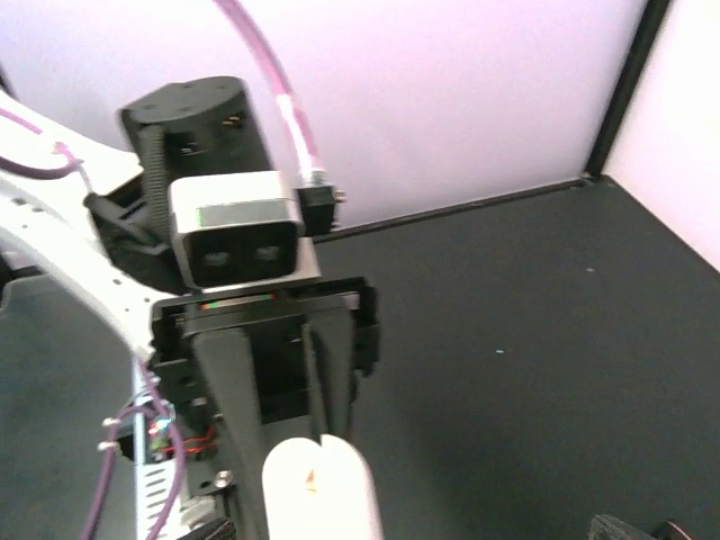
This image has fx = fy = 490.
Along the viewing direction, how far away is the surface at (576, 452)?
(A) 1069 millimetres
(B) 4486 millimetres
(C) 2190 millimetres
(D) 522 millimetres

D

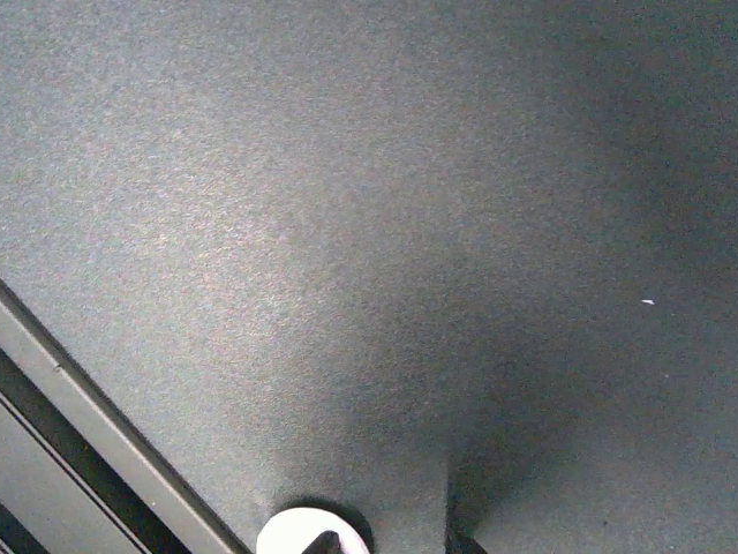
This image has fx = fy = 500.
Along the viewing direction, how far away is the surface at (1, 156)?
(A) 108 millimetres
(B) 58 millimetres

A

